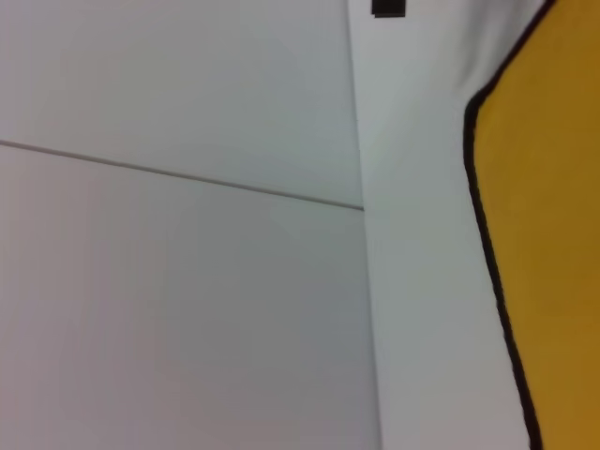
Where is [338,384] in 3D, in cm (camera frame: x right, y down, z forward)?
(4.0, 13.8, 50.3)

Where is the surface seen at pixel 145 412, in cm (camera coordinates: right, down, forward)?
(-11.1, 13.9, 43.3)

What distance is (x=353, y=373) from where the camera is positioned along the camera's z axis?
514 mm

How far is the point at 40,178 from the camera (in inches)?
18.39

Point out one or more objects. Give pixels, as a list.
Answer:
- table [421,309]

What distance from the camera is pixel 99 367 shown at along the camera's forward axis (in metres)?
0.43

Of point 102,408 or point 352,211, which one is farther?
point 352,211

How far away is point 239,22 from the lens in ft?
2.19

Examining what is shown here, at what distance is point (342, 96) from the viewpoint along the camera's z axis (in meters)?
0.69

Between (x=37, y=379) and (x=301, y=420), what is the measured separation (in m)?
0.21

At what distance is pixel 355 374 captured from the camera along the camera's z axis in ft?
1.69

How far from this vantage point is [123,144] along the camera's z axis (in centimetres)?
52.1

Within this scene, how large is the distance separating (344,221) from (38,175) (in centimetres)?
29.0

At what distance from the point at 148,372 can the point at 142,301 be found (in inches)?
2.25

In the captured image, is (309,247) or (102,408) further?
(309,247)

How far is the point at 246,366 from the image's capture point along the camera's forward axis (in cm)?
48.4

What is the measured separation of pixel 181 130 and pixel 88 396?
10.25 inches
